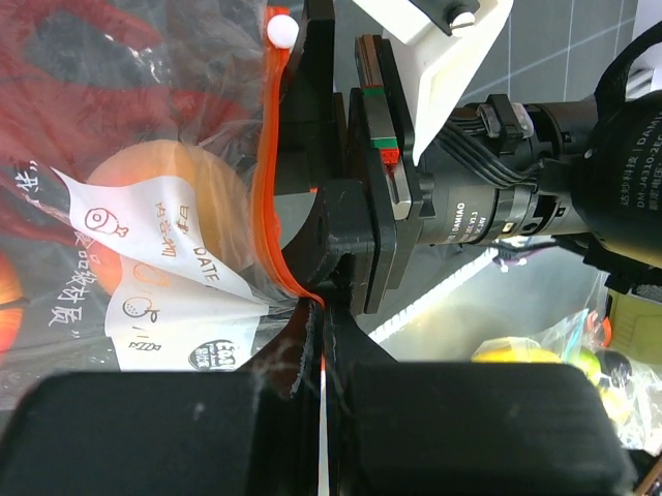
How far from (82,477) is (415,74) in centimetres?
11.8

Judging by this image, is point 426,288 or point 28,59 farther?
point 426,288

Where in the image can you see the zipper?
[269,186]

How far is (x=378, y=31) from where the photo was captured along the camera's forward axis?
309 millimetres

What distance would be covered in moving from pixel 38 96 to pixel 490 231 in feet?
0.765

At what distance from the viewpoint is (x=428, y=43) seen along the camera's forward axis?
0.347 ft

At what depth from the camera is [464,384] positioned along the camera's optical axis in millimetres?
36

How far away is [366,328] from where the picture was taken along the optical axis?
1.358ft

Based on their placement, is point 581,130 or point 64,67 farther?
point 64,67

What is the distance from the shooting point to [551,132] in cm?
15.4

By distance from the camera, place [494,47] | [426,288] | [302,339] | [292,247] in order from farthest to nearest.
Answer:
1. [426,288]
2. [494,47]
3. [292,247]
4. [302,339]

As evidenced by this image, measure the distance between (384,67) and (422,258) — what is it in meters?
0.307

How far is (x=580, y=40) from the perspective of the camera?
46.1 cm

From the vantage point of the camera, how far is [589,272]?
69.8cm

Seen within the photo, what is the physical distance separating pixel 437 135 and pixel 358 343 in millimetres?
89

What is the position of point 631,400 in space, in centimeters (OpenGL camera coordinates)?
(53.1, -26.6, -71.1)

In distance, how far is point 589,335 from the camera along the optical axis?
0.740 meters

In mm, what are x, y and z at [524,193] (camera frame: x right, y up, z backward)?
(73, 21, -153)
